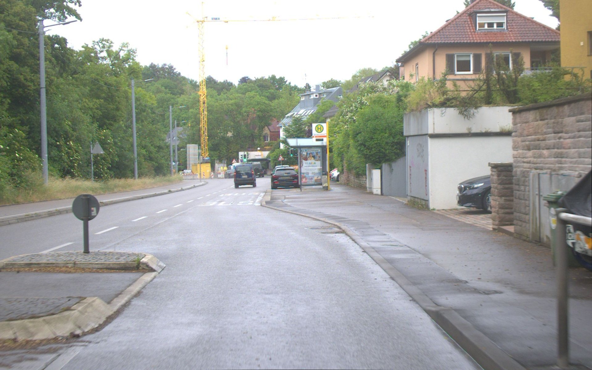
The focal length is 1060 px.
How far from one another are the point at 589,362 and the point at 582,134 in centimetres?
898

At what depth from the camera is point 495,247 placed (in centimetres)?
1825

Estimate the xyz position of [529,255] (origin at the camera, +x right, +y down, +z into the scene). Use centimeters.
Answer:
(371, 115, 1662)

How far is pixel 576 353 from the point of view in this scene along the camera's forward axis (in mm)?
7031

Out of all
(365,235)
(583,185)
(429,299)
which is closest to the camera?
(429,299)

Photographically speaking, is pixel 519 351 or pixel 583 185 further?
pixel 583 185

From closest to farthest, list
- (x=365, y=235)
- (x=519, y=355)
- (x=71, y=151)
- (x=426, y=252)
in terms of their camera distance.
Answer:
1. (x=519, y=355)
2. (x=426, y=252)
3. (x=365, y=235)
4. (x=71, y=151)

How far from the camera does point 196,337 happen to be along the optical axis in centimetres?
936

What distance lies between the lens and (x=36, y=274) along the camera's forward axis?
46.9ft

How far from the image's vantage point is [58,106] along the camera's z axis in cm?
6452

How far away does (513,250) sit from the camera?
17.4 m

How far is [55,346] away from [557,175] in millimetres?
10707

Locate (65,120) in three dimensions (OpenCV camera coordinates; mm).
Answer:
(-13336, -3520, 61595)

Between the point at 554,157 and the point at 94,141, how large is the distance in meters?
52.7

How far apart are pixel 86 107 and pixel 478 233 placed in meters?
49.0

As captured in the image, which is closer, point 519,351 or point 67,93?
point 519,351

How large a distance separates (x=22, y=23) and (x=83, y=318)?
53.8m

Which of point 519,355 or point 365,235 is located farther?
point 365,235

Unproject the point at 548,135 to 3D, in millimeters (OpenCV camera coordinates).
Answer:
(4324, -770, 17928)

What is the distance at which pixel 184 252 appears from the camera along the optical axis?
1823 centimetres

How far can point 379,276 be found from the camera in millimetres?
14418

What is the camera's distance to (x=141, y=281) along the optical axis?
13.3m

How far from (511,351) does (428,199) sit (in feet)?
83.3
